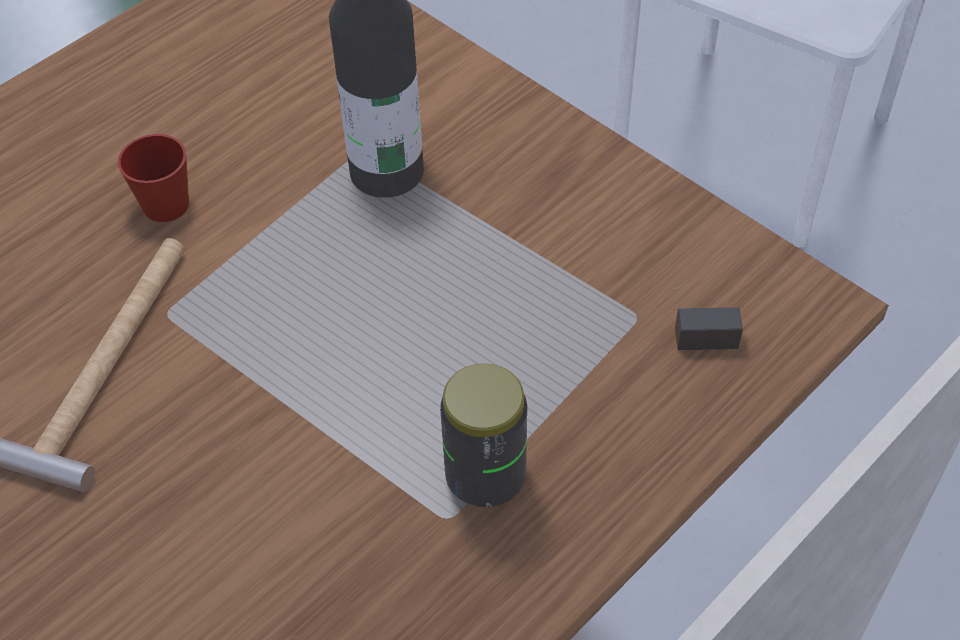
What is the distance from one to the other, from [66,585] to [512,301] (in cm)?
54.2

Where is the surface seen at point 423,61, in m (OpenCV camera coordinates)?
(-0.072, -0.329, 1.696)

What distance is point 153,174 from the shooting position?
1.546 m

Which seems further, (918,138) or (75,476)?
(918,138)

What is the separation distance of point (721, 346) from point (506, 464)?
0.302 m

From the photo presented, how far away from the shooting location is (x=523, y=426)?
1.222 metres

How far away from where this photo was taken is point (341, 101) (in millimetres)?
1467

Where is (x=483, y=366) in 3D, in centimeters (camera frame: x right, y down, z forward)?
(0.3, 4.3, 123.2)

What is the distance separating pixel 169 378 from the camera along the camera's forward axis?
1.402m

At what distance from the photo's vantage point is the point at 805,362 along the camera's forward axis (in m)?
1.400

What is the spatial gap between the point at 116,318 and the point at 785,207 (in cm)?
145.2

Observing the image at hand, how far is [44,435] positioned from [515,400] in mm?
485

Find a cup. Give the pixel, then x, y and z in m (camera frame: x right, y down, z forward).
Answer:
(156, 165), at (-0.373, -0.178, 1.539)

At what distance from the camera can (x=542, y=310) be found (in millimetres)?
1448

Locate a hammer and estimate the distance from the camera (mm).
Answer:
(90,384), 1371 mm

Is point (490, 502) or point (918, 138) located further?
point (918, 138)

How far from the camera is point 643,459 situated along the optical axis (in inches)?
52.42

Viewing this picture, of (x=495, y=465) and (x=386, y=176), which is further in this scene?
(x=386, y=176)

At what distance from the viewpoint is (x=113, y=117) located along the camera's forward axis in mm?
1643
